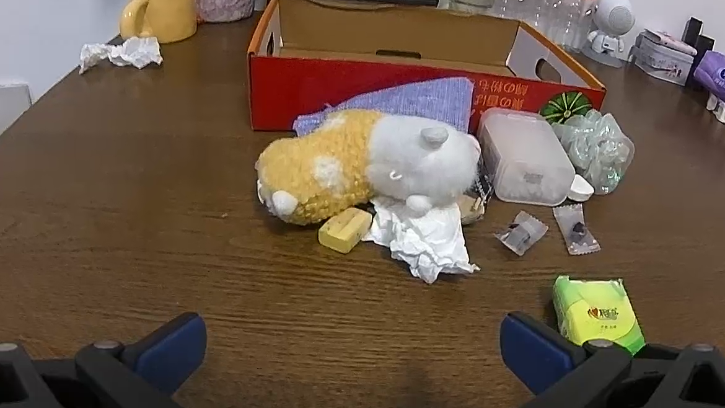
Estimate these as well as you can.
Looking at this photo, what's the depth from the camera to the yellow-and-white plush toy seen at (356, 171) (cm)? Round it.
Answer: 29 cm or so.
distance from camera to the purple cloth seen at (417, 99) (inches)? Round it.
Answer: Estimated at 13 in.
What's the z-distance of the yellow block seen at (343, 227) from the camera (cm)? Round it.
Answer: Approximately 29 cm.
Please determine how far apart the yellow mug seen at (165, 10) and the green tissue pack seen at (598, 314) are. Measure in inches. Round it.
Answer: approx 24 in
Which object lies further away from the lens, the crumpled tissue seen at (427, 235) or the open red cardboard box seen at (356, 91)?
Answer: The open red cardboard box is further away.
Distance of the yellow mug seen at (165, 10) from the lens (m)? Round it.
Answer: The camera is 0.56 m from the yellow mug seen at (165, 10).
